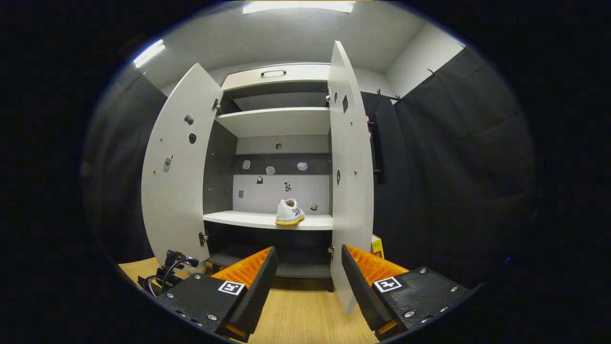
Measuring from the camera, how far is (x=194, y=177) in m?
0.424

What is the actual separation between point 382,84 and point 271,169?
2065 mm

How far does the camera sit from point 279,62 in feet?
5.274

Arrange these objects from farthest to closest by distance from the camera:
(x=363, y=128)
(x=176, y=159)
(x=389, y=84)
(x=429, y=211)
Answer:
(x=389, y=84), (x=429, y=211), (x=176, y=159), (x=363, y=128)

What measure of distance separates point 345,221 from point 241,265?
232 mm

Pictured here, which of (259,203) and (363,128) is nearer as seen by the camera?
(363,128)

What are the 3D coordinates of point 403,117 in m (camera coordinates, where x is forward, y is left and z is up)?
(0.945, -0.770, 0.525)

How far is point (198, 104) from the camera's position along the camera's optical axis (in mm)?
378

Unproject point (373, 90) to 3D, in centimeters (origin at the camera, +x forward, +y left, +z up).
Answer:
(155.5, -88.6, 127.1)

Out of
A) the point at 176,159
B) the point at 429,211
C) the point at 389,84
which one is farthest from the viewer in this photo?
the point at 389,84

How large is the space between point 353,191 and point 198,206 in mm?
517

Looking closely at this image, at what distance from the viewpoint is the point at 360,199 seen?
209mm

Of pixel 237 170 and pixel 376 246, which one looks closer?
pixel 376 246

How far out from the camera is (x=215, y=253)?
49.5 centimetres

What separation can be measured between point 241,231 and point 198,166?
46.2cm

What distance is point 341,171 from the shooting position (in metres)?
0.344

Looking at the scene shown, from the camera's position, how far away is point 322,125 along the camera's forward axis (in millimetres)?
675

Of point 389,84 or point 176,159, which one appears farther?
point 389,84

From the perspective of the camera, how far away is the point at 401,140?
3.064 feet

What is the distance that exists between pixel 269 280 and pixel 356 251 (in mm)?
89

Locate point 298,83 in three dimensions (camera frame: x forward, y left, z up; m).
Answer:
(0.551, 0.036, 0.453)

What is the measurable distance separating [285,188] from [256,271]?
661 millimetres

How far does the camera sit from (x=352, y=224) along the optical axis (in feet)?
0.794
